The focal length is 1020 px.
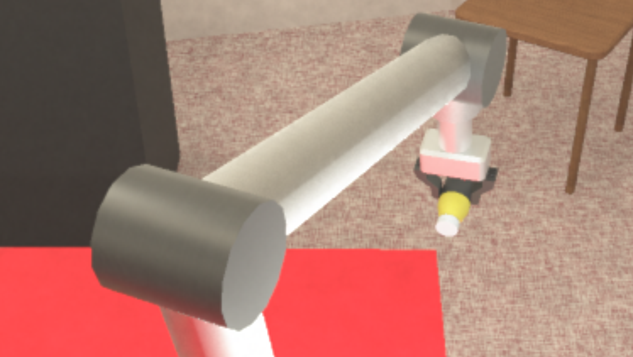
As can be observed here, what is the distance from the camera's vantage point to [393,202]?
2.888 meters

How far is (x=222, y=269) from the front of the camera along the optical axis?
0.659 metres

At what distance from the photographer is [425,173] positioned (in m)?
1.374

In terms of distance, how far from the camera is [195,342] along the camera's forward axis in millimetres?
745

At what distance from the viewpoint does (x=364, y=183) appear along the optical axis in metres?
2.963

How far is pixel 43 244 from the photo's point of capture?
9.003ft

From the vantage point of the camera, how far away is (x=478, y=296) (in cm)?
256.1
